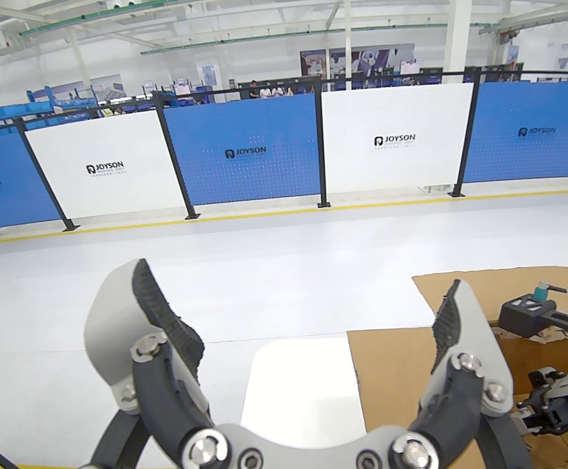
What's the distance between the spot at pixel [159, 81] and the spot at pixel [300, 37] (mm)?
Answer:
4567
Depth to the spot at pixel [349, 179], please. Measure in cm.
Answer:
292.3
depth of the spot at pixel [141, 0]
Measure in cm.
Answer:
802.4
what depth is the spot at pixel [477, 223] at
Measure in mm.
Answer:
2350
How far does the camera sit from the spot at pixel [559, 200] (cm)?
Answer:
265.4
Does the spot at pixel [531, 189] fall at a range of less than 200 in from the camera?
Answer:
yes
